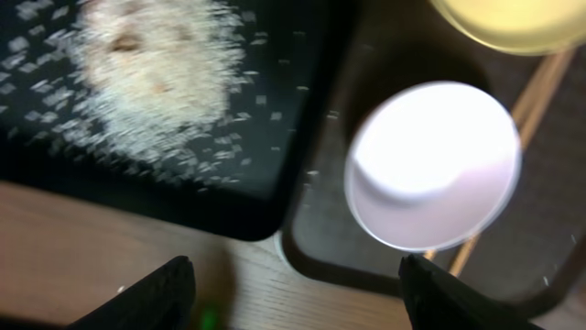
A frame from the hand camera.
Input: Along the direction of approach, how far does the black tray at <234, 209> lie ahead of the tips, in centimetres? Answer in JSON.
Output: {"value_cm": 13.0}
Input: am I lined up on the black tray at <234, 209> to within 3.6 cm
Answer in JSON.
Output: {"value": false}
